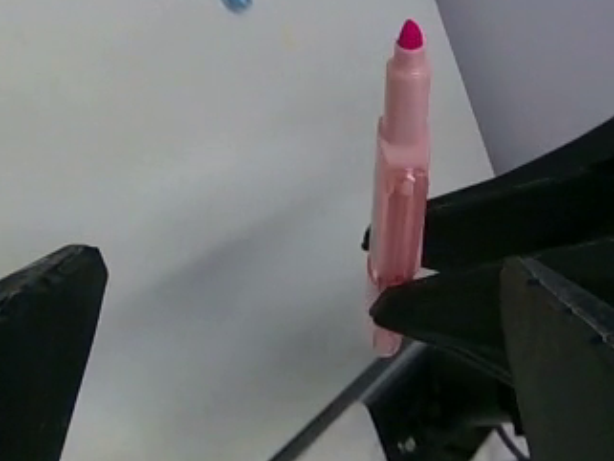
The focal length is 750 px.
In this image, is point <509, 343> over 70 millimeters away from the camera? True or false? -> True
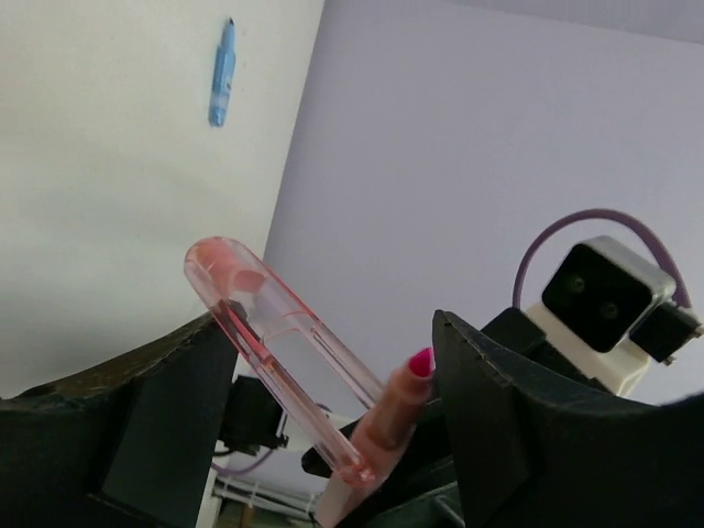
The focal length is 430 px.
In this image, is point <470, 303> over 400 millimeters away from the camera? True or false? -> True
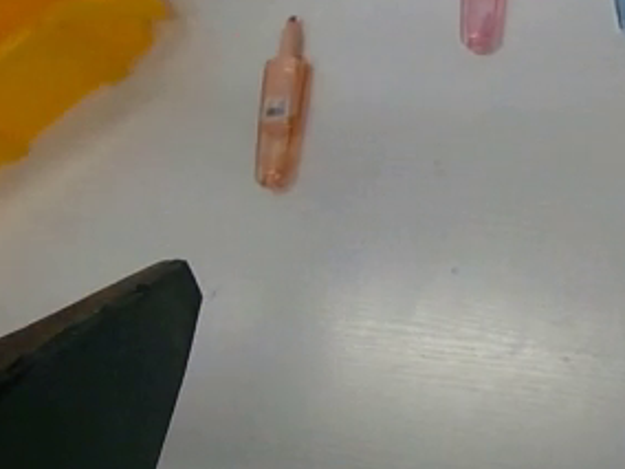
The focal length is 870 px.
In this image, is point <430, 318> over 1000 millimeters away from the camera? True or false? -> False
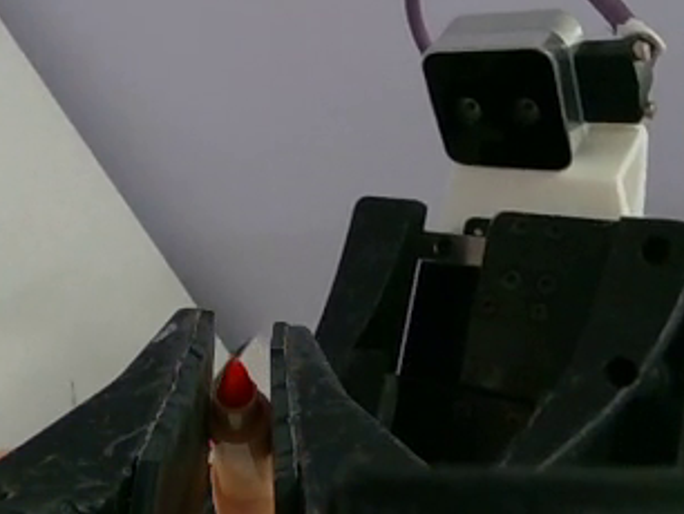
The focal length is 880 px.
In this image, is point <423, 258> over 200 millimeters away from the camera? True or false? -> True
